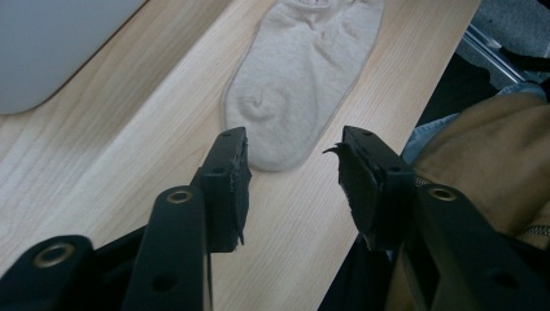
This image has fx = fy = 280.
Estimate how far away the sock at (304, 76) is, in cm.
21.4
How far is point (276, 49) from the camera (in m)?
0.21
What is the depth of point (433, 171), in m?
0.28
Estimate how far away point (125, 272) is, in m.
0.07
